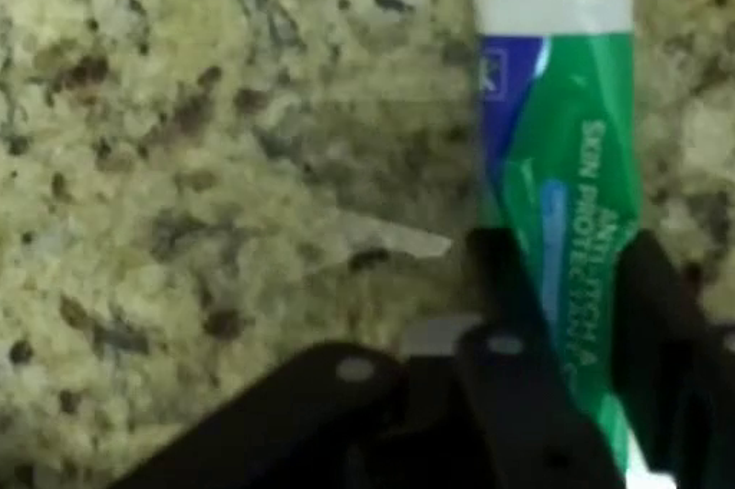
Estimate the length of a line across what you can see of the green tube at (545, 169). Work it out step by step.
Physical span ≈ 2.3 cm
Edge pixels: (483, 171), (637, 167)
Apparent span = √((637 - 483)² + (171 - 167)²) = 154 px
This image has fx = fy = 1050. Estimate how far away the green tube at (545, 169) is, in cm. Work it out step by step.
Distance = focal length × physical span / apparent span = 1050 × 2.3 / 154 = 15.7 cm
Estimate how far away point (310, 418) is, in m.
0.110
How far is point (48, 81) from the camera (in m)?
0.187
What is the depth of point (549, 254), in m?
0.159
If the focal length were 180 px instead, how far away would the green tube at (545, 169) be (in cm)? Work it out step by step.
Distance = focal length × physical span / apparent span = 180 × 2.3 / 154 = 2.7 cm
